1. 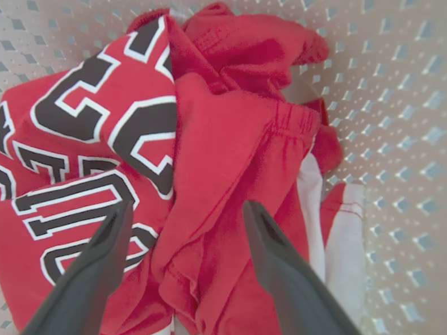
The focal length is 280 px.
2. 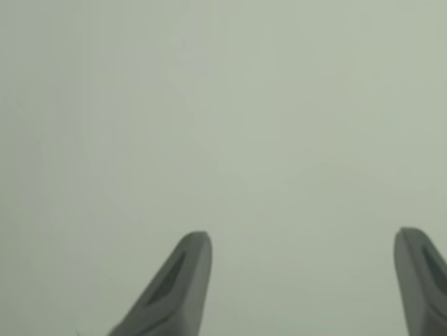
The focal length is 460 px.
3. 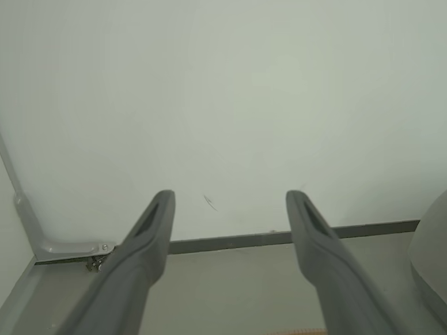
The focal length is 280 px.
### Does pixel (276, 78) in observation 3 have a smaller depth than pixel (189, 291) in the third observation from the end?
No.

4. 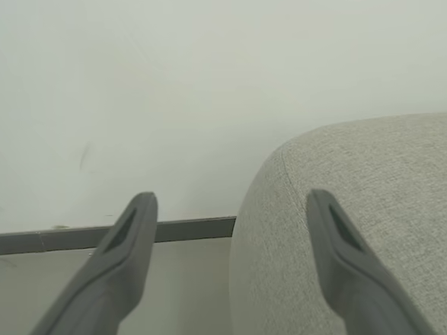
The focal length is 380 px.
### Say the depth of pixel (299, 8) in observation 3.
63.1 centimetres.

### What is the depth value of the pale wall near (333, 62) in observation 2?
58.6 centimetres.

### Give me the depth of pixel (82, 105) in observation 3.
68.6 centimetres.

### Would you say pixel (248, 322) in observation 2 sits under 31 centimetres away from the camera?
No.

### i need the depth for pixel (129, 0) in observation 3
61.1 centimetres.

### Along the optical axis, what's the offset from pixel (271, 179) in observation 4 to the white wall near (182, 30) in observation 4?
21.4 centimetres.

